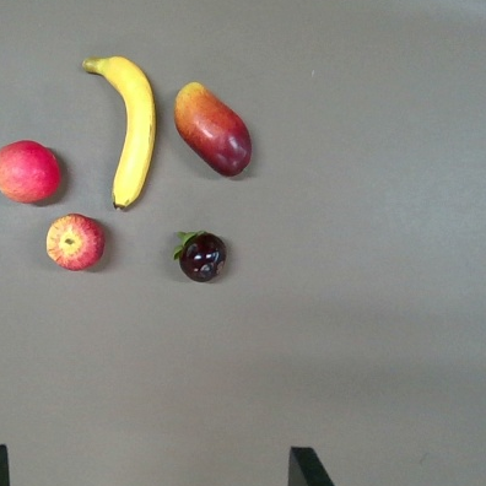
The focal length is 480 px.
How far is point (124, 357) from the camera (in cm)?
64.6
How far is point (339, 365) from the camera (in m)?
0.631
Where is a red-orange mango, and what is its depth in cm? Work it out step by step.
Pixel: (212, 129)
Edge pixels: (176, 96), (248, 163)
Span in pixels = sqrt((248 - 176)^2 + (163 - 96)^2) = 98 px
Actual span: about 11.6 cm
Distance from the camera = focal length * actual span / span in pixels = 480 * 11.6 / 98 = 56.8 cm
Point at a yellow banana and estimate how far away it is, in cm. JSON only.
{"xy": [138, 127], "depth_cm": 56.8}
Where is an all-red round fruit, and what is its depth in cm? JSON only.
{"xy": [27, 172], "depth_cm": 55.8}
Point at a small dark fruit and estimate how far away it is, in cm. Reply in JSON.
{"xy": [203, 254], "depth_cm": 57.2}
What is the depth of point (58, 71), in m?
0.606
